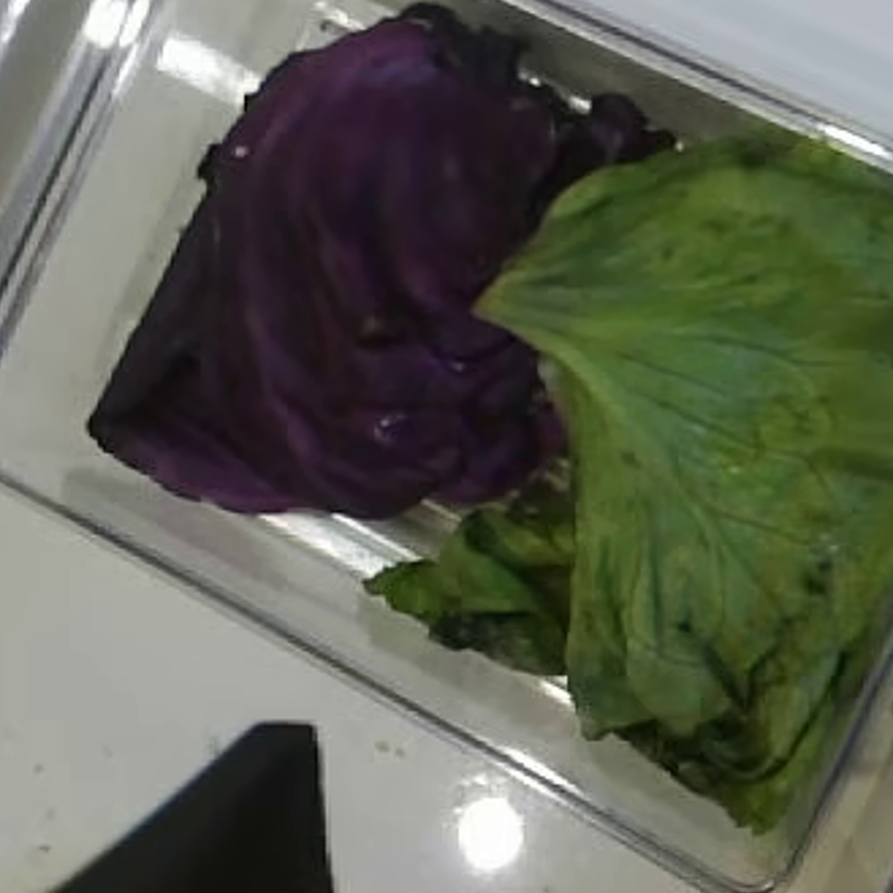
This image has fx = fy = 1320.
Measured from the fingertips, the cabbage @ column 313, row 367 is 0.17 meters away.
